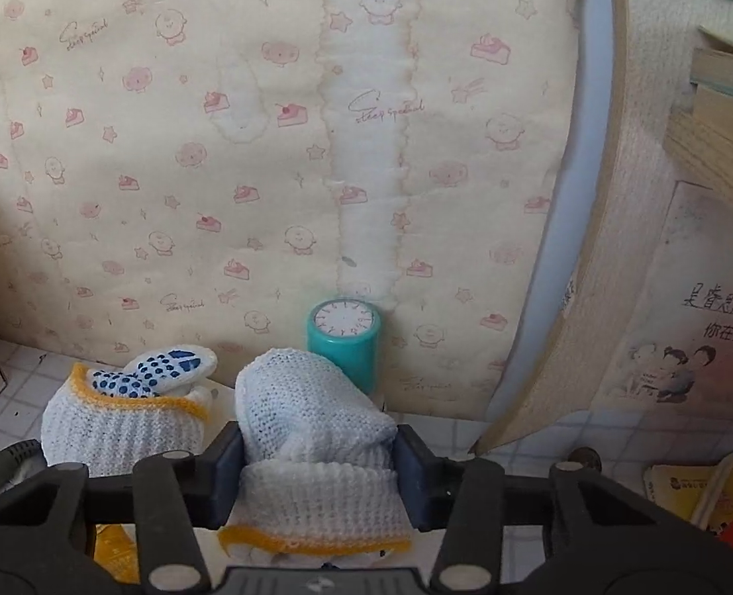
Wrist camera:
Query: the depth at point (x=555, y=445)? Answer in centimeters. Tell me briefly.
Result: 18.8 cm, roughly.
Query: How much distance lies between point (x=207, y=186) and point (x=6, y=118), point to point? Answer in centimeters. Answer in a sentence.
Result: It comes to 9.9 cm.
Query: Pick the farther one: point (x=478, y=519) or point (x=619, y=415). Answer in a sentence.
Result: Point (x=619, y=415) sits farther back.
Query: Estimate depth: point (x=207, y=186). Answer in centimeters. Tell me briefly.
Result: Close to 16.8 cm.
